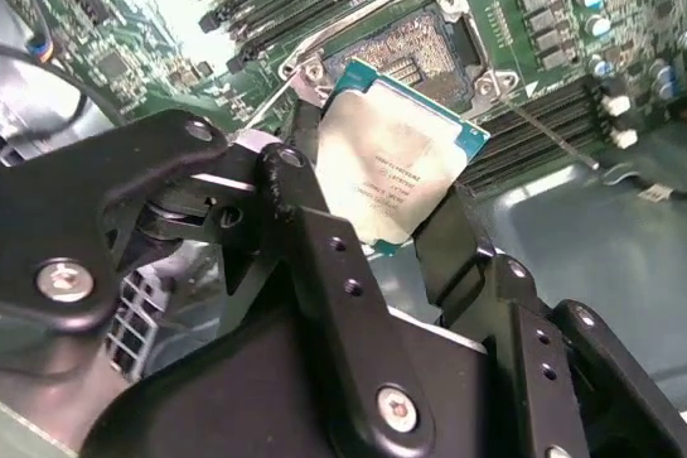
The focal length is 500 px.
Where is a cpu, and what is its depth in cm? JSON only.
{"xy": [402, 162], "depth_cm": 14.3}
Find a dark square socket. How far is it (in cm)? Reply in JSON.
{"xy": [407, 51], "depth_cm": 23.8}
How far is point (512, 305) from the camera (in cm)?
10.0
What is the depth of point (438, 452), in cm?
6.7
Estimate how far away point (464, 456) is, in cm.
6.9
